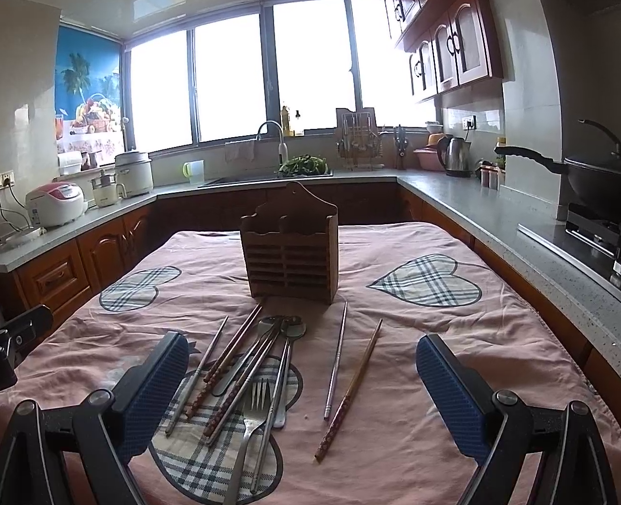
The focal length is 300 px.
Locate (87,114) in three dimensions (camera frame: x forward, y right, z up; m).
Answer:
(1.642, -1.702, 1.067)

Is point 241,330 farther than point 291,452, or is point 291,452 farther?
point 241,330

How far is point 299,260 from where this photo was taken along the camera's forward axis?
461 millimetres

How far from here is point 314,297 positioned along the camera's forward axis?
0.478 m

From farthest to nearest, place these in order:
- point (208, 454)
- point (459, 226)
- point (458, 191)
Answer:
point (458, 191), point (459, 226), point (208, 454)

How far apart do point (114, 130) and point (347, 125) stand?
1.938m

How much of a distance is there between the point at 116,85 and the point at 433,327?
288.4 cm

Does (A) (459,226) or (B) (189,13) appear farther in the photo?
(B) (189,13)

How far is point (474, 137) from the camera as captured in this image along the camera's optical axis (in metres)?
1.530

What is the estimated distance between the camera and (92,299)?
498 mm

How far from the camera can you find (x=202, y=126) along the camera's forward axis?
222.0cm

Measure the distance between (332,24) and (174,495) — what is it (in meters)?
2.656

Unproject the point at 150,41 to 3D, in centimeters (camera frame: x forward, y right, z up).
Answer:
(191.7, -142.3, 191.0)

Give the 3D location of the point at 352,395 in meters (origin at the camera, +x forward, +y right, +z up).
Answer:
(0.286, 0.045, -0.149)

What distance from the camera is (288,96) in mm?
2105

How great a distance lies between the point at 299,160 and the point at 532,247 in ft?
5.050

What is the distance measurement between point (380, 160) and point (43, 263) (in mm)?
1941

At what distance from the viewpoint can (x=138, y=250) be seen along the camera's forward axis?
1480mm

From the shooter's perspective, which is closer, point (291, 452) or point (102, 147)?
point (291, 452)

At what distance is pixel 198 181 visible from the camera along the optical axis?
6.450ft

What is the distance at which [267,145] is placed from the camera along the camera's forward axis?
202.1 cm

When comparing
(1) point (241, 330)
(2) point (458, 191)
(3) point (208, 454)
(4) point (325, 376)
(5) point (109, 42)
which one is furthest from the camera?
(5) point (109, 42)

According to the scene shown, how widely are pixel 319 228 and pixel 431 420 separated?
33.9cm
